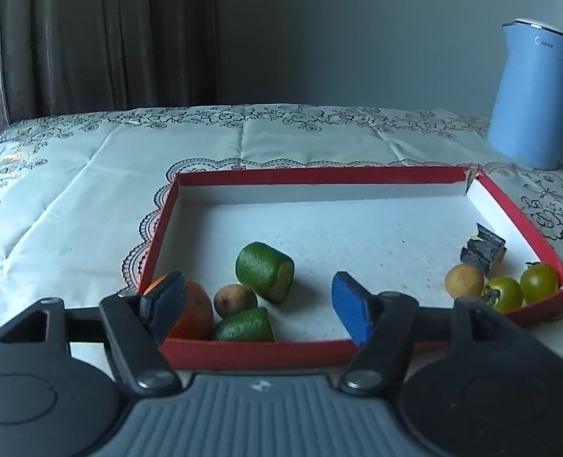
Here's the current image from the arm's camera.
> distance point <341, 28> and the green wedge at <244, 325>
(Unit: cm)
113.8 centimeters
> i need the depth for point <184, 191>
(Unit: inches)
I'd estimate 12.7 inches.
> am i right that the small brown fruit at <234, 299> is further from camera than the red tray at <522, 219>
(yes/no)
no
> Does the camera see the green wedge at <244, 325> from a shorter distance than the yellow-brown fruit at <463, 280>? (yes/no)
yes
